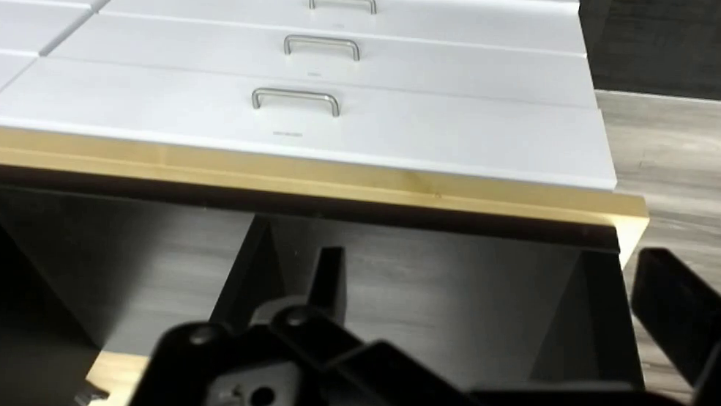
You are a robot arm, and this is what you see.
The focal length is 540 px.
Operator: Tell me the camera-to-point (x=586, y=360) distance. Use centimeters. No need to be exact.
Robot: roughly 50 cm
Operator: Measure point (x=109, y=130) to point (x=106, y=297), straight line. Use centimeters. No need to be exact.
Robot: roughly 26 cm
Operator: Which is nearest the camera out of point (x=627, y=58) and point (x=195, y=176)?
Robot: point (x=195, y=176)
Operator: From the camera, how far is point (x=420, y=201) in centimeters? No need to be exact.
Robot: roughly 59 cm
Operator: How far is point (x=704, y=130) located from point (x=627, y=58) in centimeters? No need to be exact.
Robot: roughly 36 cm
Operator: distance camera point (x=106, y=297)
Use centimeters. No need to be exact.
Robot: roughly 79 cm
